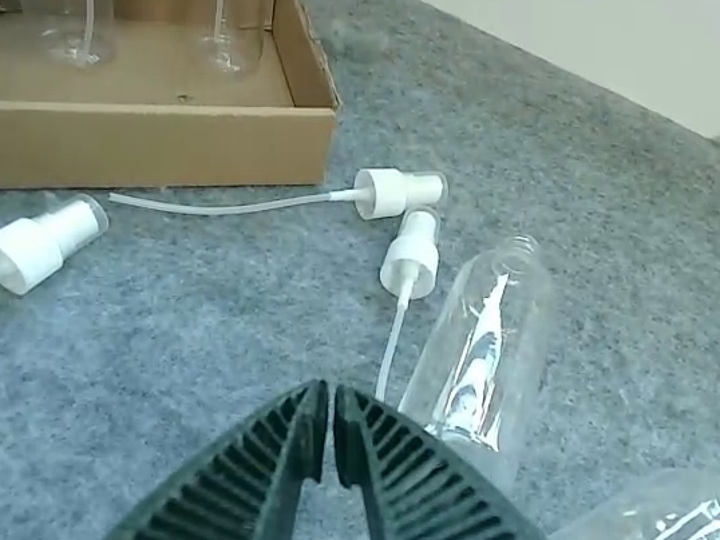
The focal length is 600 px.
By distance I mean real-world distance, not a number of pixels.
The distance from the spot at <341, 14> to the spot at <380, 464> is 0.37 metres.
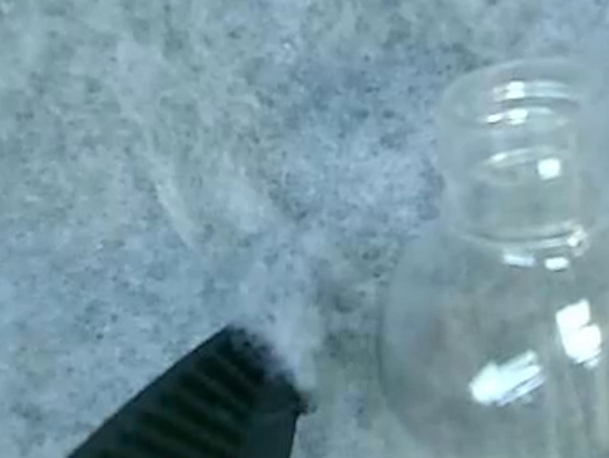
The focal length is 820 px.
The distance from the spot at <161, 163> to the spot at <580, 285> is 0.06 metres.
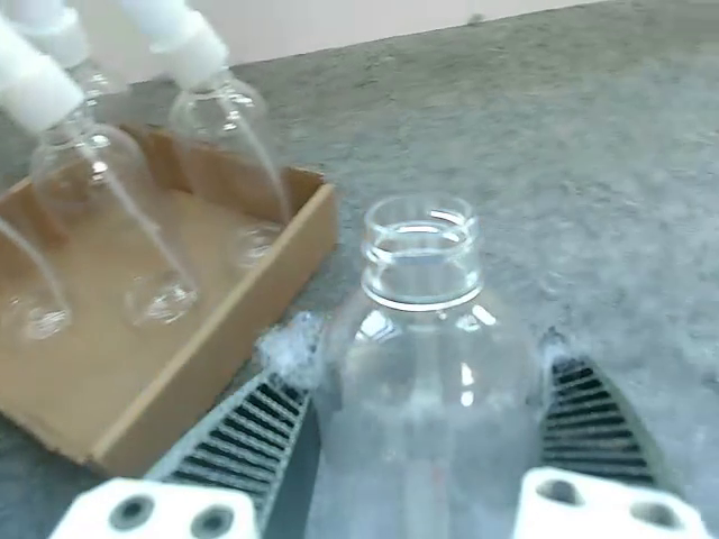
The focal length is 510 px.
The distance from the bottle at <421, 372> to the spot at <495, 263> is 0.17 metres.
